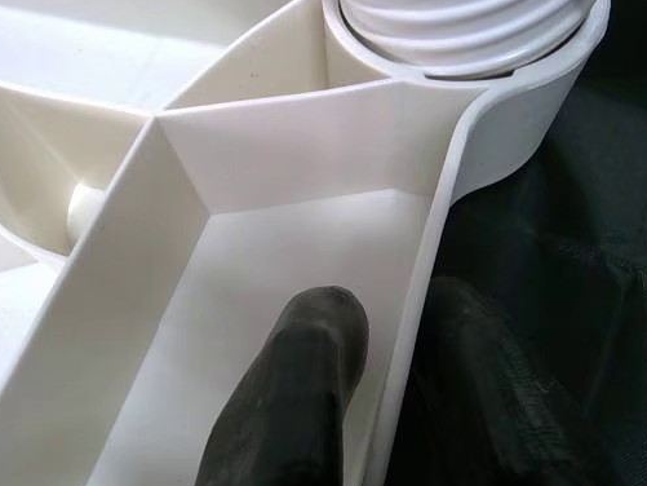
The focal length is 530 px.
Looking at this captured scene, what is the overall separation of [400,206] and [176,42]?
100mm

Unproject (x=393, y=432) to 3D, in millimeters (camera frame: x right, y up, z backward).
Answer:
(9, -24, -64)

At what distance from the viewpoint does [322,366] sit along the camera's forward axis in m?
0.066

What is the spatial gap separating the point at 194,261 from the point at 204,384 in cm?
3.3

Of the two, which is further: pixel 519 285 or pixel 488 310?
pixel 519 285

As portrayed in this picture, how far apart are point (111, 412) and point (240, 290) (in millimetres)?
40

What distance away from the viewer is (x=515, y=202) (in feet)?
0.401

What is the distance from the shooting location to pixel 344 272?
126mm

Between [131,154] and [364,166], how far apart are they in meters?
0.051

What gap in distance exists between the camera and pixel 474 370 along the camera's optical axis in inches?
2.56

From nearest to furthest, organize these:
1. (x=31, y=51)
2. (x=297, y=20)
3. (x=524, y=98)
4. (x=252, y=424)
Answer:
(x=252, y=424) < (x=524, y=98) < (x=297, y=20) < (x=31, y=51)

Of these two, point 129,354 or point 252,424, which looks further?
point 129,354

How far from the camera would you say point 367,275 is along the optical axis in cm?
12.1

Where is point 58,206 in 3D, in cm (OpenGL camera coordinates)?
(-6.6, 0.9, -13.3)

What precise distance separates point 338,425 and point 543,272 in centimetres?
6.9

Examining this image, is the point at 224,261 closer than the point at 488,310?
No

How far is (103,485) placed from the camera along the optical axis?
11.2 cm

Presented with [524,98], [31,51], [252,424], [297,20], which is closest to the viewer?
[252,424]

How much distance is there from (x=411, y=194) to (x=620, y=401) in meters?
0.062

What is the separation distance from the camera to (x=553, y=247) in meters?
0.115

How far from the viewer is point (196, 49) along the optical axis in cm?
17.2

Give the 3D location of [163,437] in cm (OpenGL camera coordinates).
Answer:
(-3.5, -4.3, -11.5)

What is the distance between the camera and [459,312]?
0.076 meters
